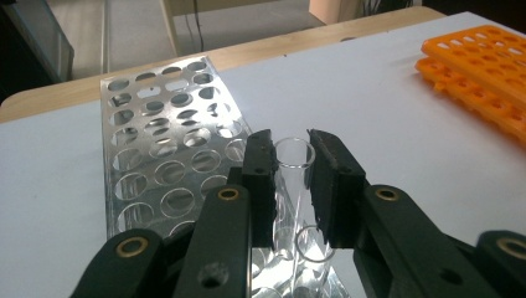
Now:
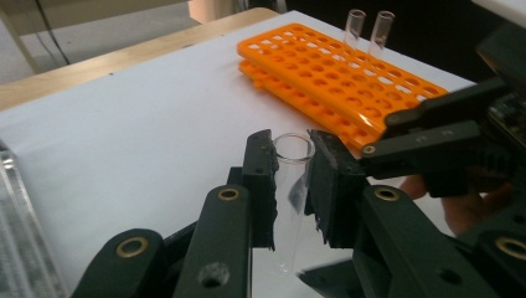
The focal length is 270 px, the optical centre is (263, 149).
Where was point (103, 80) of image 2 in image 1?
[279, 60]
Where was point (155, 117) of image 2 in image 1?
[331, 102]
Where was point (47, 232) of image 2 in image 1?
hidden
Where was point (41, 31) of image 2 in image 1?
[189, 13]
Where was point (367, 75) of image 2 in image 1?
out of view
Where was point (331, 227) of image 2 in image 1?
on the gripper
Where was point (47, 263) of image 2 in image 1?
hidden
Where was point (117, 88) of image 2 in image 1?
[292, 69]
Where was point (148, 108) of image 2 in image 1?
[323, 92]
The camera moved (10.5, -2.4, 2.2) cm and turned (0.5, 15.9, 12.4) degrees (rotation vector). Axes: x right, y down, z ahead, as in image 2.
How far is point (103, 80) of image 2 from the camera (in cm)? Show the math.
In image 1: (279, 60)
Lens distortion: small
Without the rotation = (279, 60) rotated by (-0.5, -15.9, -12.4) degrees = (184, 67)
Parallax in x = 184 - 103 = 81 px
Pixels from centre = 184 - 263 = -79 px
Depth = (focal length * move right - pixels from centre * move ahead) / parallax = (270 * 10.5 - (-79) * 2.2) / 81 = (2835 - (-173.8)) / 81 = 3008.8 / 81 = 37.1 cm
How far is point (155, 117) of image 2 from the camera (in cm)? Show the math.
In image 1: (331, 102)
Lens distortion: small
Without the rotation = (331, 102) rotated by (-0.5, -15.9, -12.4) degrees = (244, 100)
Parallax in x = 244 - 155 = 89 px
Pixels from centre = 244 - 263 = -19 px
Depth = (focal length * move right - pixels from centre * move ahead) / parallax = (270 * 10.5 - (-19) * 2.2) / 89 = (2835 - (-41.8)) / 89 = 2876.8 / 89 = 32.3 cm
